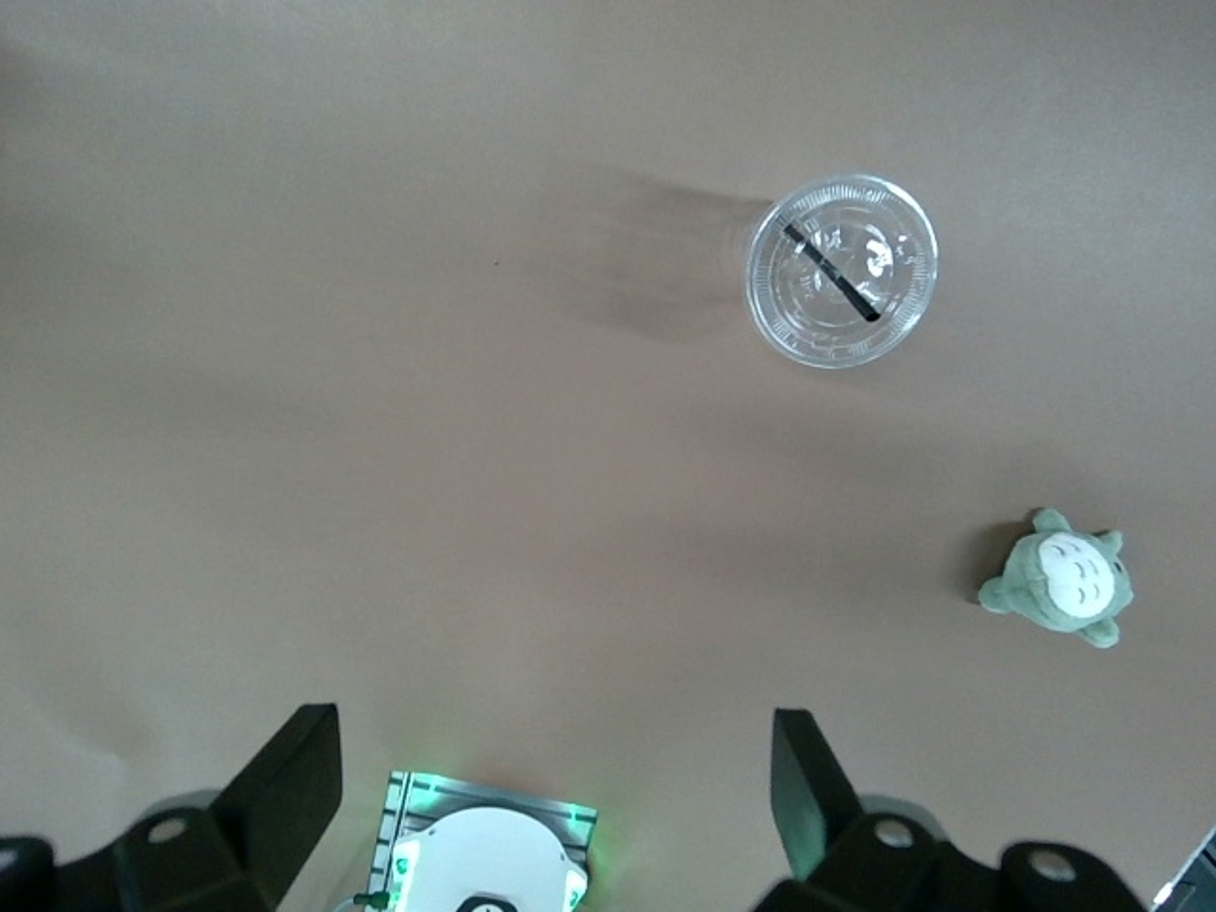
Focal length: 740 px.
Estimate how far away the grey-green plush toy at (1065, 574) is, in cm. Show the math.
Physical span ≈ 9.4 cm
Edge pixels: (1011, 557), (1130, 596)
Span in the image = √((1130 - 1011)² + (596 - 557)²) = 125 px
Distance from the camera = focal length · physical span / span in the image = 740 · 9.4 / 125 = 55.6 cm
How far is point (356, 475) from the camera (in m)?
0.566
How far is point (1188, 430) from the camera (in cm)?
55.6
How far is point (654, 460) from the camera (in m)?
0.563
